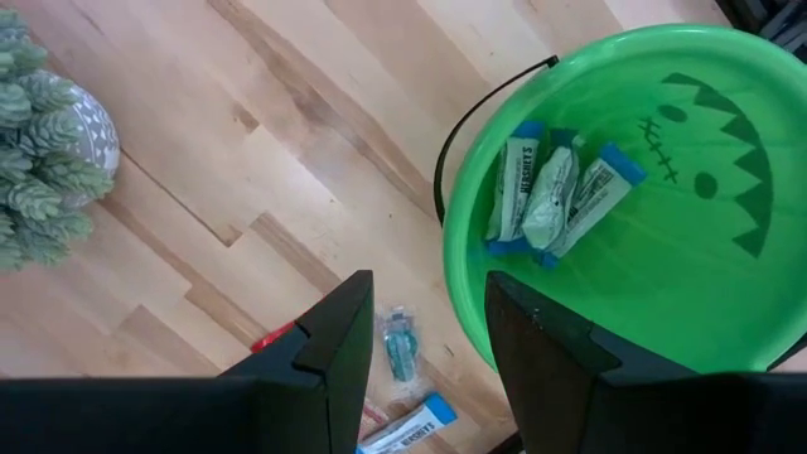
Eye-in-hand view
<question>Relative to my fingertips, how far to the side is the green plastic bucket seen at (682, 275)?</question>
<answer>About 15 cm to the right, I think.</answer>
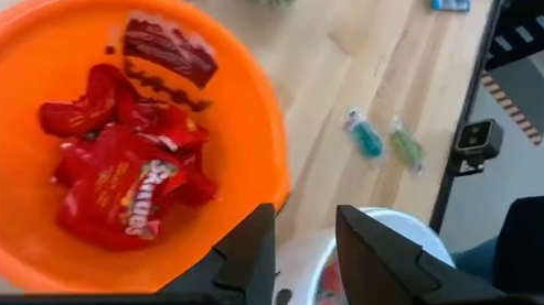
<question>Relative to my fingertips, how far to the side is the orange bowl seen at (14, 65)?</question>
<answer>About 14 cm to the left, I think.</answer>
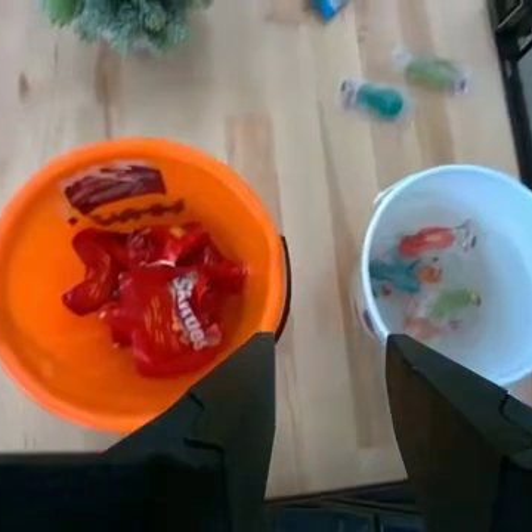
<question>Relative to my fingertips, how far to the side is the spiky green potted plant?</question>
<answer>About 12 cm to the left, I think.</answer>
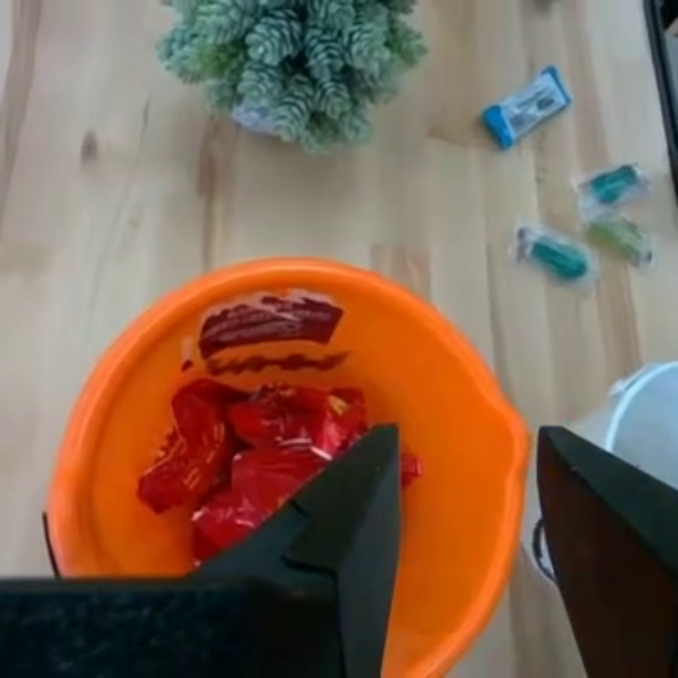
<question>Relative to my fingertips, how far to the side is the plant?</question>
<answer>About 7 cm to the left, I think.</answer>
